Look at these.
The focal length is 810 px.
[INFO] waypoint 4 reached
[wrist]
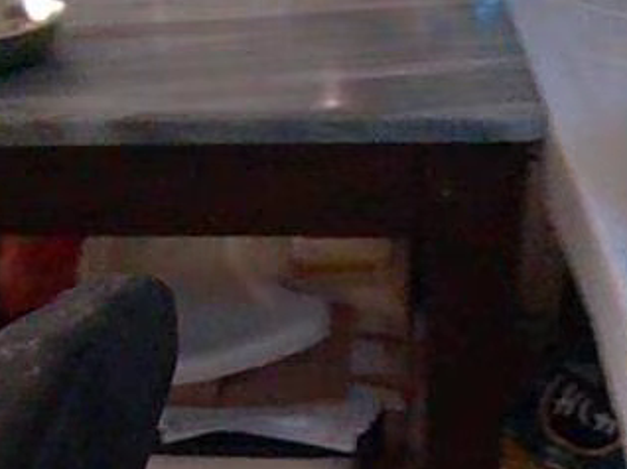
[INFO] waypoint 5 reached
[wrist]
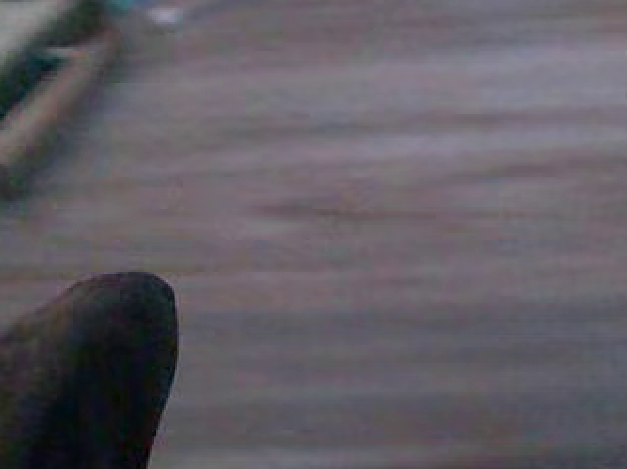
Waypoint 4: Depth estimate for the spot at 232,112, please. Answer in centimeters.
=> The depth is 46.2 cm.
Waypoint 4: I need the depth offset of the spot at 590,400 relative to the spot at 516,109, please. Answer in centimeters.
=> Approximately 41.6 cm.
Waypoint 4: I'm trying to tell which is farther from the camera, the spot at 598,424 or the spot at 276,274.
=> I'd go with the spot at 276,274.
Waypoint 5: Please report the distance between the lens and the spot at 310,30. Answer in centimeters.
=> Estimated at 42.8 cm.
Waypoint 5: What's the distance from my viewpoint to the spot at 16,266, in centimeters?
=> 26.7 cm or so.
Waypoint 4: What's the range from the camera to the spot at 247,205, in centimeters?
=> I'd estimate 49.7 cm.
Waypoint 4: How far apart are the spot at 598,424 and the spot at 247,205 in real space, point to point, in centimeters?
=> Estimated: 55.2 cm.
